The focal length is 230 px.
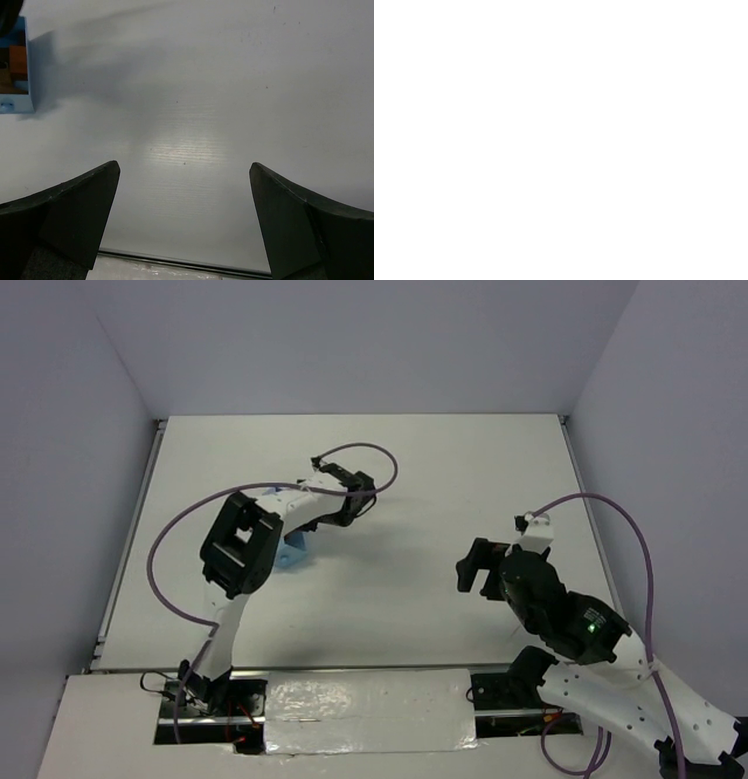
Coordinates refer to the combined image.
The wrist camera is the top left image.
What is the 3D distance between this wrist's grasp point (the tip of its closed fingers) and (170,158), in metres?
0.202

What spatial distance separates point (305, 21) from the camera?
0.322 meters

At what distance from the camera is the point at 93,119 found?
39.9 centimetres

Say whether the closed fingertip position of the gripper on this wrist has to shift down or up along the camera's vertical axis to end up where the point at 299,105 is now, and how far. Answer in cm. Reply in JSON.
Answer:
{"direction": "up", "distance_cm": 6.4}

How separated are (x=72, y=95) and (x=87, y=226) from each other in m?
0.376

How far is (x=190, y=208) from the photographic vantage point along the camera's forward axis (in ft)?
1.084

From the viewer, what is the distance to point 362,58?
296 mm

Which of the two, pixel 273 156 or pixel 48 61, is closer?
pixel 273 156

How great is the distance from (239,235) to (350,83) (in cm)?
24.8

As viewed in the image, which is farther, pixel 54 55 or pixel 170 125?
pixel 54 55

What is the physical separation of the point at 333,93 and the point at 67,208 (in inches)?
12.88

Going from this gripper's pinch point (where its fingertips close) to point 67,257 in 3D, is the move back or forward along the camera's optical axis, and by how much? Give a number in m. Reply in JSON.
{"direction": "back", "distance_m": 0.058}

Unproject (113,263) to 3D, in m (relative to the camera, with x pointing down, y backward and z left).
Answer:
(0.193, -0.347, 0.121)

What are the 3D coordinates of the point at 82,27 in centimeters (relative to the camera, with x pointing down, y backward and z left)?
(-21.3, -43.5, 21.0)

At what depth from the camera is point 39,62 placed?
0.453m

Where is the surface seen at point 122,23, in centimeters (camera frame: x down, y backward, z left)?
(-20.8, -41.0, 12.5)

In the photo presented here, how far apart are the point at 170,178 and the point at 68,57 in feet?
1.014

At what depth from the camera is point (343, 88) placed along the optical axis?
0.974ft

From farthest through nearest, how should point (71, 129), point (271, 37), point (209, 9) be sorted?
point (71, 129) → point (209, 9) → point (271, 37)

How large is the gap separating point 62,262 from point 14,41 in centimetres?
44.2

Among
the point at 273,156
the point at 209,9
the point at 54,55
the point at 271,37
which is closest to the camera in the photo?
the point at 273,156

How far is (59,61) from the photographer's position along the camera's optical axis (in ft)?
1.444

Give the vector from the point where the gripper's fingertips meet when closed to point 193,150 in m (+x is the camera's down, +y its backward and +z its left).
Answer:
(0.000, -0.192, -0.007)

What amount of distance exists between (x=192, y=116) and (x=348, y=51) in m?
0.228

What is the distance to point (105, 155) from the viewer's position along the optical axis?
1.252 ft

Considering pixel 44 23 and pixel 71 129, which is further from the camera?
pixel 44 23

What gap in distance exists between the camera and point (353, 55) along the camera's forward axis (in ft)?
0.981
